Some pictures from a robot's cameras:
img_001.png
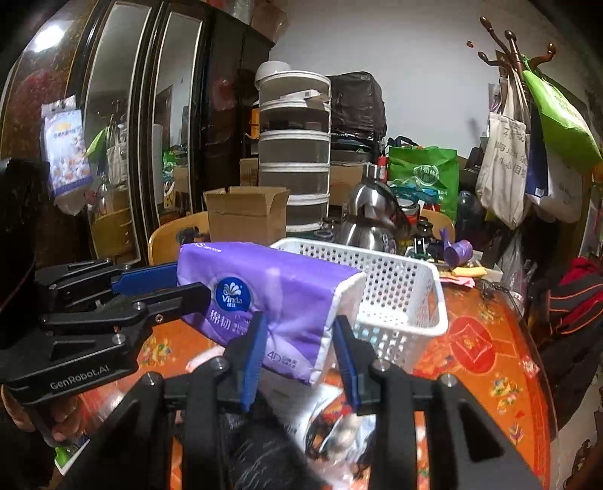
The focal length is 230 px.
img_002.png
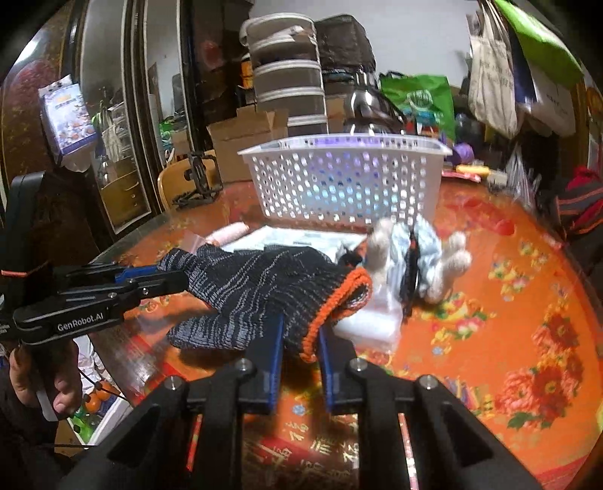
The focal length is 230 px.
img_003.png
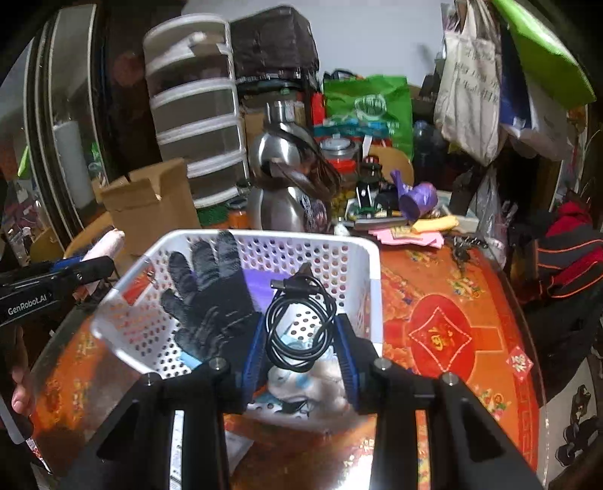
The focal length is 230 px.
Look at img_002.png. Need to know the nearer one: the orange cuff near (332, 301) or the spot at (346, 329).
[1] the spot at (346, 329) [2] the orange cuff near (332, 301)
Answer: 2
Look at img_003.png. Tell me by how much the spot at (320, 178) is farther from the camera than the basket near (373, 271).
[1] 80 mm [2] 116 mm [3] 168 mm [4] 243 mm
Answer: 2
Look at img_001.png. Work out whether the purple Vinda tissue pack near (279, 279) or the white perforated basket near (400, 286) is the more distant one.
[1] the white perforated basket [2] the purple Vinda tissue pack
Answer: 1
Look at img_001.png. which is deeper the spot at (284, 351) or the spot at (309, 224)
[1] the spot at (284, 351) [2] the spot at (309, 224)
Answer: 2
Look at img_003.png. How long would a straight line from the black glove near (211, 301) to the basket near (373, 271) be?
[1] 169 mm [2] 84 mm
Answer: 1
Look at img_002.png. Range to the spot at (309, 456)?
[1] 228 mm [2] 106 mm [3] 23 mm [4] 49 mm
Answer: 2
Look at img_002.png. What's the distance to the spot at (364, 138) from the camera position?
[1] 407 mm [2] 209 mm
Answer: 1
